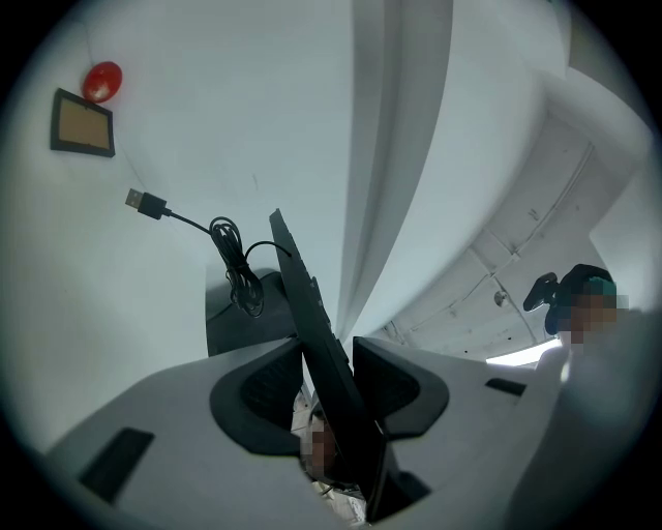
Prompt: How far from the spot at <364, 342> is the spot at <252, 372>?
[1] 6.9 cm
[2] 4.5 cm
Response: 1

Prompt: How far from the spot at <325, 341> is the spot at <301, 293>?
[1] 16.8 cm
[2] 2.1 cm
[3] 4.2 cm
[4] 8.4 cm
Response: 3

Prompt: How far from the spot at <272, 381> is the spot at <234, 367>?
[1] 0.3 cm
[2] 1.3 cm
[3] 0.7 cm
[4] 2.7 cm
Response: 4

